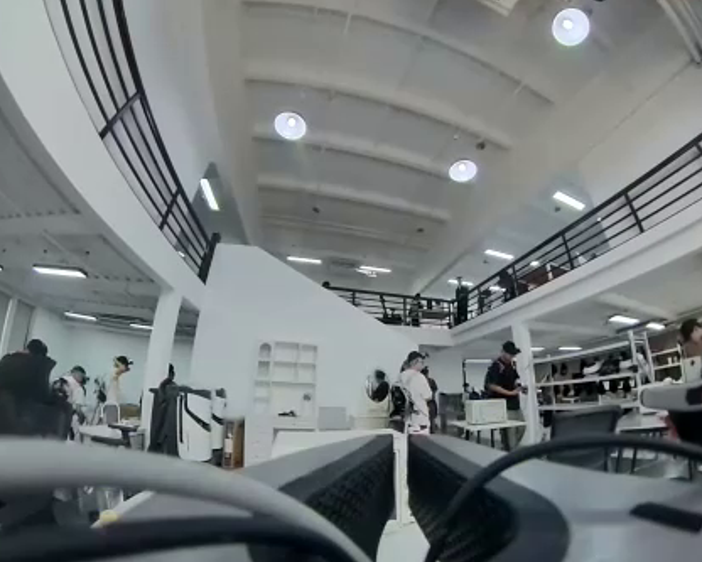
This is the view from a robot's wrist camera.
The depth of the spot at x=410, y=235 is 22.7 feet.
From the viewpoint of this photo, the spot at x=328, y=113 is 14.6 feet away.
The depth of the spot at x=164, y=259 is 9.8 feet.
The spot at x=297, y=286 lies at roughly 15.0 feet from the camera.
In the real scene, the spot at x=297, y=286 and the spot at x=410, y=235 are separated by 12.3 feet, point to point.
Between the spot at x=161, y=257 and the spot at x=242, y=309, the lens is nearest to the spot at x=161, y=257.
The spot at x=390, y=108 has a depth from the camera of 13.9 feet.
The spot at x=328, y=113 lies at a distance from the spot at x=390, y=108 of about 3.8 feet.
